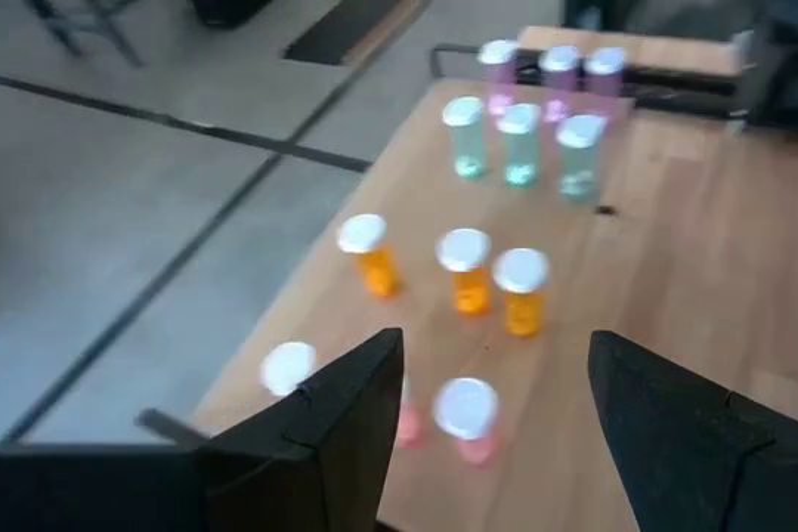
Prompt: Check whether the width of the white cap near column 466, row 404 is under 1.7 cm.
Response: no

